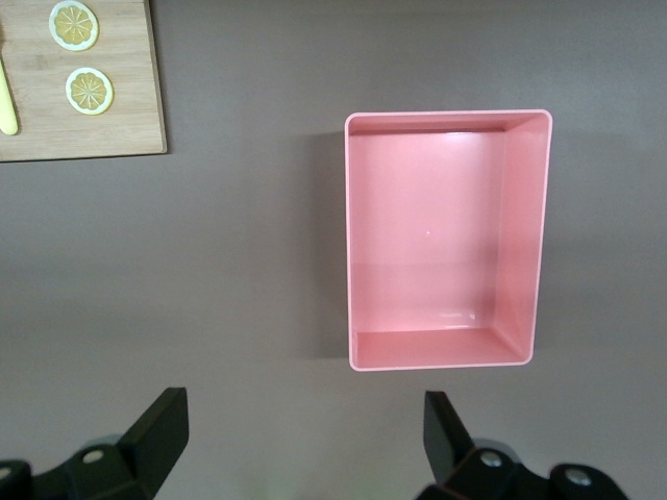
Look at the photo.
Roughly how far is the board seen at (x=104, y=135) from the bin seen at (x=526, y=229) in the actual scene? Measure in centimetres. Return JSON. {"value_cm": 58}
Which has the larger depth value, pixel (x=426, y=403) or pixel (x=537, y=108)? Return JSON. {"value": "pixel (x=537, y=108)"}
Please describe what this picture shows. The picture shows a grey surface with an empty pink bin, part of a wooden board bearing two lemon slices and a yellow-handled item, and two black gripper fingers at the lower edge.
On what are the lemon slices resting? The lemon slices are resting on a wooden board.
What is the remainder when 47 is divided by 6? The remainder is 5.
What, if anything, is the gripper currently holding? Nothing.
